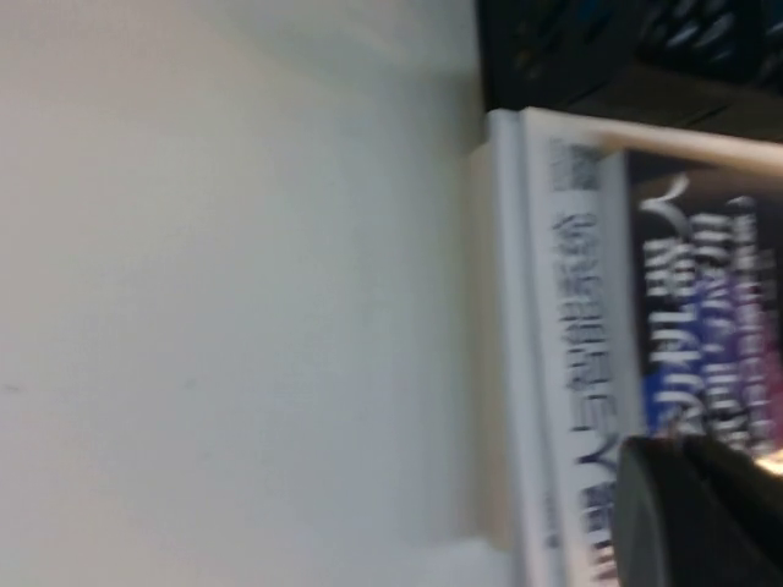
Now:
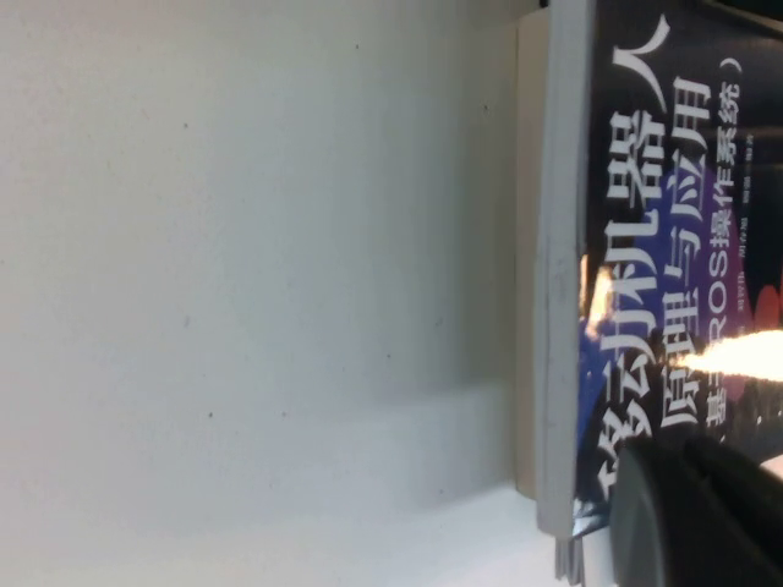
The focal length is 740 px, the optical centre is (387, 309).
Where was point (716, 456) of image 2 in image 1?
on the gripper
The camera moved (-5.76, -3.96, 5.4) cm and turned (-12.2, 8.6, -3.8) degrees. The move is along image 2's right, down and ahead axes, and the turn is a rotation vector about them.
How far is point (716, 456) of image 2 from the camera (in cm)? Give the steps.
In image 1: it moves with the camera, so can't triangulate
Estimated depth ≈ 10.3 cm
